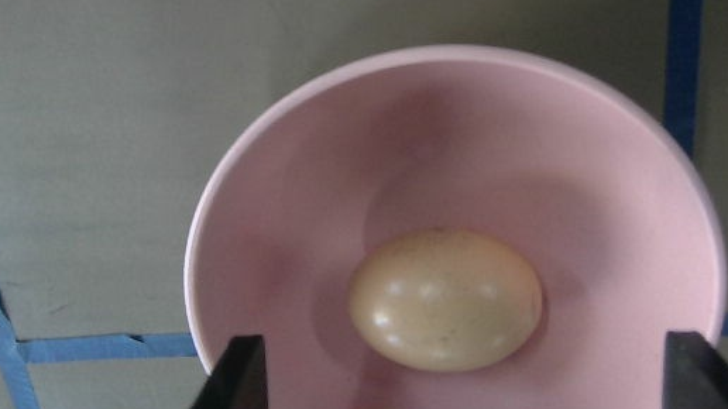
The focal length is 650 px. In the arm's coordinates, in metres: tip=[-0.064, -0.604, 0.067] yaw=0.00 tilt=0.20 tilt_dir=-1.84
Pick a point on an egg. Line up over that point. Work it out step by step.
Egg: at (445, 299)
Spot straight below the gripper: (458, 283)
Error right in the image ≈ -0.004 m
Error up in the image ≈ -0.005 m
Image right, in the arm's axes = (cos(yaw), sin(yaw)) = (cos(0.00), sin(0.00)) = (1.000, 0.000)
Image up, in the arm's axes = (-sin(yaw), cos(yaw)) = (0.000, 1.000)
Move = error right × image right + error up × image up = -0.004 × (1.000, 0.000) + (-0.005) × (0.000, 1.000) = (-0.004, -0.005) m
Goal = tip + move = (-0.064, -0.604) + (-0.004, -0.005) = (-0.068, -0.609) m
Distance to move = √((-0.004)² + (-0.005)²) = 0.006 m
Lined up to begin with (within 0.02 m)? 0.006 < 0.02, so yes
